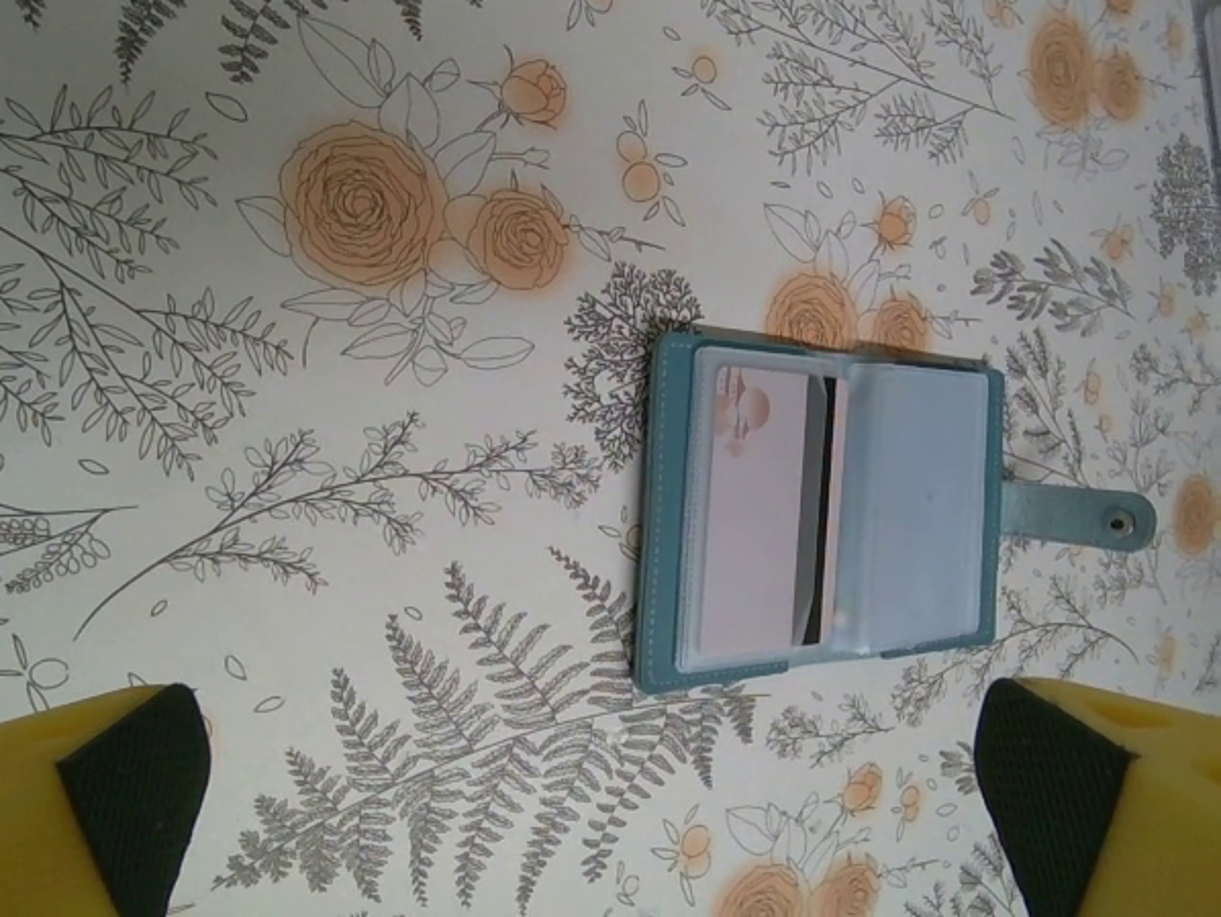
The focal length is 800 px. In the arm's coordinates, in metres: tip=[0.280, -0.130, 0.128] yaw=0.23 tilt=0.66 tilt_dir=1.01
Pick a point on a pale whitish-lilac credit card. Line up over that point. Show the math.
Pale whitish-lilac credit card: pixel (752, 519)
Going straight down, the gripper lands at: (359, 567)
Offset right in the picture ≈ 0.116 m
Offset up in the picture ≈ 0.005 m
Picture right, in the arm's axes = (cos(yaw), sin(yaw)) = (cos(0.23), sin(0.23)) = (0.974, 0.228)
Picture up, in the arm's axes = (-sin(yaw), cos(yaw)) = (-0.228, 0.974)
Move = offset right × picture right + offset up × picture up = 0.116 × (0.974, 0.228) + 0.005 × (-0.228, 0.974) = (0.112, 0.031) m
New position = tip + move = (0.280, -0.130) + (0.112, 0.031) = (0.392, -0.099) m
Distance to move = √(0.112² + 0.031²) = 0.116 m
Lined up before the move (within 0.02 m)? 0.116 ≥ 0.02, so no
